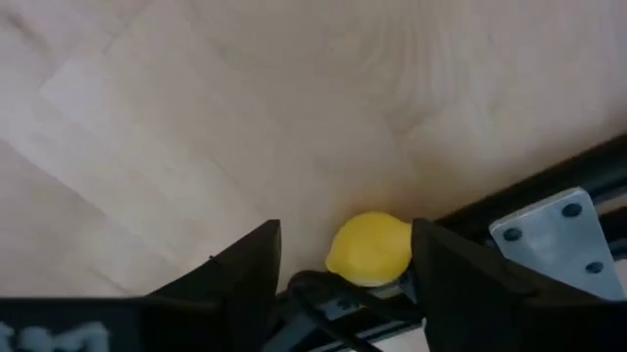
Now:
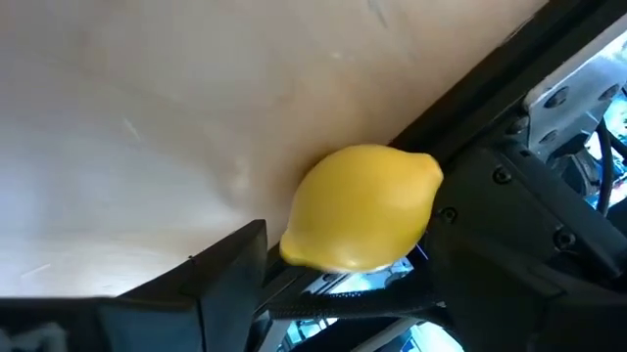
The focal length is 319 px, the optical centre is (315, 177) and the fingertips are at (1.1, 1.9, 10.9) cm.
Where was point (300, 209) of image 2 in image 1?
[338, 241]
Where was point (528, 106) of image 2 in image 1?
[490, 230]
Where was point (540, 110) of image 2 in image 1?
[501, 238]
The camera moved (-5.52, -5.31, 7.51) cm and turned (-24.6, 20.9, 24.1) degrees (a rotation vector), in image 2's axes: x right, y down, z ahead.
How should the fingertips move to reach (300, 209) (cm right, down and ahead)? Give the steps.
In image 1: (338, 241)
Lens distortion: small
Without the rotation = (338, 241) rotated by (24.6, -20.9, -24.1) degrees = (216, 114)
Disparity in y = 114 - 209 = -95 px
Pixels from centre = 114 - 177 = -63 px
Depth = (focal length · move down - pixels from centre · move ahead) / disparity = (319 · (-5.31) - (-63) · 7.51) / (-95) = (-1693.89 - (-473.13)) / (-95) = -1220.76 / (-95) = 12.9 cm
Right of the camera = (x - centre x) · depth / focal length = (300 - 315) · 12.9 / 319 = -0.6 cm
Down from the camera = (y - centre y) · depth / focal length = (209 - 177) · 12.9 / 319 = 1.3 cm
Offset = (right, down, depth) - fingertips = (-0.6, 1.3, 12.9) - (1.1, 1.9, 10.9) = (-1.7, -0.6, 2.0) cm
Between the fingers? no
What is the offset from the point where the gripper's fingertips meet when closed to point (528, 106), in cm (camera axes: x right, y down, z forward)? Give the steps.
In image 1: (490, 230)
Lens distortion: small
Without the rotation = (490, 230) rotated by (24.6, -20.9, -24.1) degrees = (344, 46)
Disparity in x = 344 - 528 = -184 px
Pixels from centre = 344 - 315 = 29 px
Depth = (focal length · move right - pixels from centre · move ahead) / disparity = (319 · (-5.52) - 29 · 7.51) / (-184) = (-1760.88 - 217.79) / (-184) = -1978.67 / (-184) = 10.8 cm
Right of the camera = (x - centre x) · depth / focal length = (528 - 315) · 10.8 / 319 = 7.2 cm
Down from the camera = (y - centre y) · depth / focal length = (106 - 177) · 10.8 / 319 = -2.4 cm
Offset = (right, down, depth) - fingertips = (7.2, -2.4, 10.8) - (1.1, 1.9, 10.9) = (6.1, -4.3, -0.1) cm
Between the fingers? no
